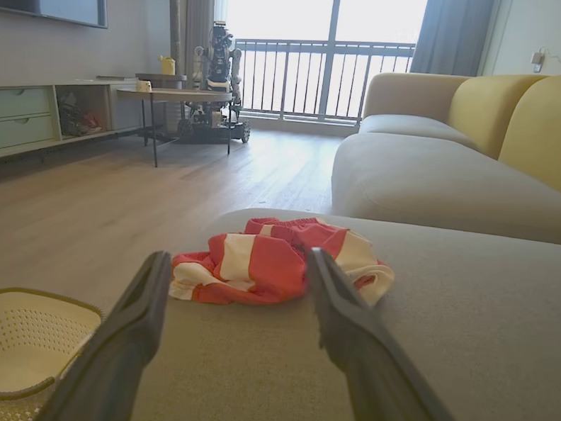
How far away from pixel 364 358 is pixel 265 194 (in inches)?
73.70

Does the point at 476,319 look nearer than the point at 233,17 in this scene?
Yes

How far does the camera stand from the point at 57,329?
65.8 centimetres

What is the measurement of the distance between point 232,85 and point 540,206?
8.942ft

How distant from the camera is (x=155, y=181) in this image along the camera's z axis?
6.454ft

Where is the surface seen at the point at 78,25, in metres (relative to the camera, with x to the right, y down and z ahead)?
(-1.510, -1.393, 2.465)

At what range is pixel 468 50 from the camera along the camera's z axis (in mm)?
3563

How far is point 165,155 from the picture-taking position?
101.34 inches

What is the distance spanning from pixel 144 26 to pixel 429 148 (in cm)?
301.4

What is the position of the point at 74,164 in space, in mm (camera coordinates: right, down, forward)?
(-1359, -308, 2153)

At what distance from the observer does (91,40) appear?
261.6 cm

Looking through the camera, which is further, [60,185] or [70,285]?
[60,185]

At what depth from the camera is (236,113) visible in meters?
3.323

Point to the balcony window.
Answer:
[329, 31]

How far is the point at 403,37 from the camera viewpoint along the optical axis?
3.905 meters

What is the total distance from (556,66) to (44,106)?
2.871 m

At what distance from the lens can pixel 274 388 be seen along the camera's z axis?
0.262 metres

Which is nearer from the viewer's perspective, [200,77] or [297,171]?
[297,171]
